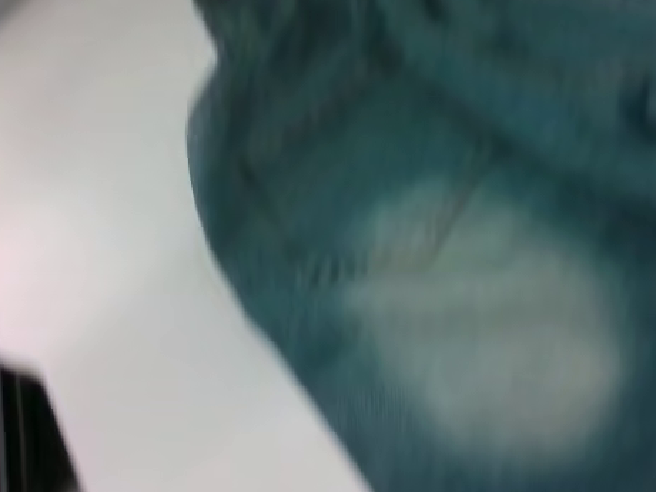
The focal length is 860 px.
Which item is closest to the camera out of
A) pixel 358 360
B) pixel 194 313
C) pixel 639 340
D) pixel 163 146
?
pixel 639 340

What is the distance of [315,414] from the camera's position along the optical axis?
39.0 centimetres

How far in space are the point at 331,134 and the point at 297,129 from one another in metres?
0.029

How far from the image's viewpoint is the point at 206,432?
42.3 cm

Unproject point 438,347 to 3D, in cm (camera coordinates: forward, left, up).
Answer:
(37.2, -4.8, -4.4)

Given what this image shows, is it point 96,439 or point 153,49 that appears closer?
point 96,439

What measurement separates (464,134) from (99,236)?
25.5 centimetres

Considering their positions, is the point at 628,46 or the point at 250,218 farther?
the point at 250,218

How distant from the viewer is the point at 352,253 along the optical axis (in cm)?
43.1

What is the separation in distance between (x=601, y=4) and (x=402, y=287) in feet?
0.583

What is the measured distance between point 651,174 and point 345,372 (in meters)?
0.158

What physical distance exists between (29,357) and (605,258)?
1.146 feet

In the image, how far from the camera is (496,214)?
394 mm

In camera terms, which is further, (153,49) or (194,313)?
(153,49)

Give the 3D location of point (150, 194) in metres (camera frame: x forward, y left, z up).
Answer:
(0.559, 0.113, 0.033)

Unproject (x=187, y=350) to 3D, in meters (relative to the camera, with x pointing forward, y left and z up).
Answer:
(0.461, 0.074, -0.055)

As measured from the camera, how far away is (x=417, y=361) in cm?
37.4

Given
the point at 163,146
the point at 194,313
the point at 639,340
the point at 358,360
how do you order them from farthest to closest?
1. the point at 163,146
2. the point at 194,313
3. the point at 358,360
4. the point at 639,340

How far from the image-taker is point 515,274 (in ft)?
1.216

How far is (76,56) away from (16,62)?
0.088 meters

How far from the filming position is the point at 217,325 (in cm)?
45.9

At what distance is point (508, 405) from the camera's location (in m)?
0.340

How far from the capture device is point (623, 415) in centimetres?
31.3
